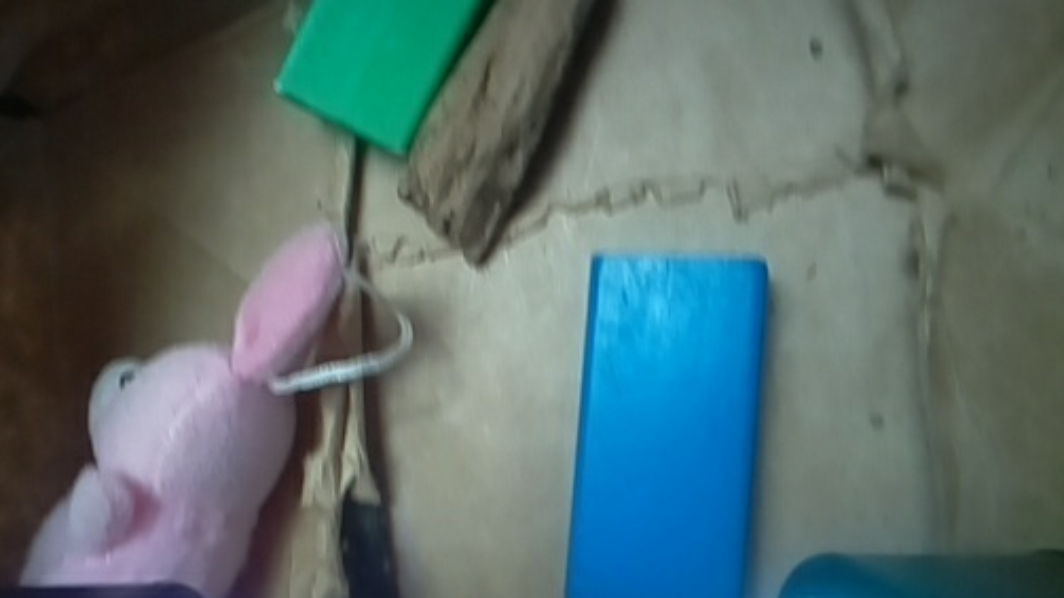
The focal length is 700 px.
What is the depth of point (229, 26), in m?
0.160
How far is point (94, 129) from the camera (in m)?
0.174
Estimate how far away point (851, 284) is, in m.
0.119
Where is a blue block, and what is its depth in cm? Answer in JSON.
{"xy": [673, 351], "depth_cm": 11.6}
